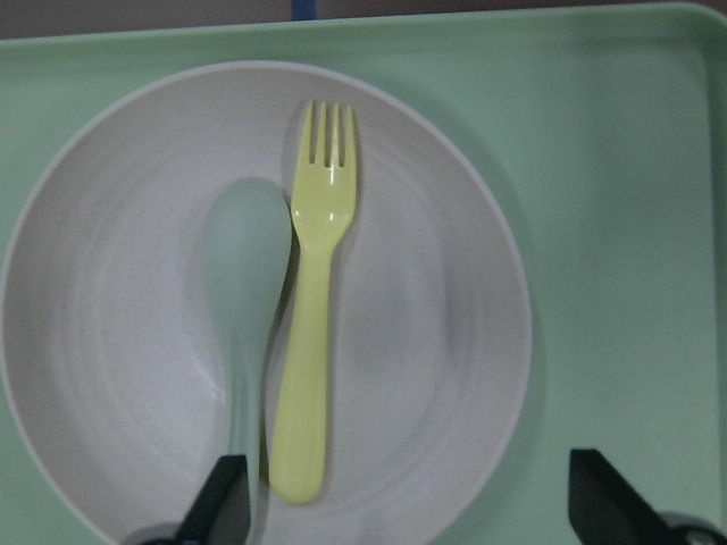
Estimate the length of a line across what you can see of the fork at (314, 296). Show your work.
Physical span ≈ 15.5 cm
Edge pixels: (296, 502), (332, 104)
Apparent span = √((332 − 296)² + (502 − 104)²) = 400 px
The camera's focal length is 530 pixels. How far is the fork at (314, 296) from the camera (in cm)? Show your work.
Depth = focal length × physical span / apparent span = 530 × 15.5 / 400 = 20.5 cm
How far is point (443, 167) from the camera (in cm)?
20.0
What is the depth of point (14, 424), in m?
0.217
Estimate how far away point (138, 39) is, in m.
0.205
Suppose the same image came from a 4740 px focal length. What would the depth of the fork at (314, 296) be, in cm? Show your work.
Depth = focal length × physical span / apparent span = 4740 × 15.5 / 400 = 183.7 cm
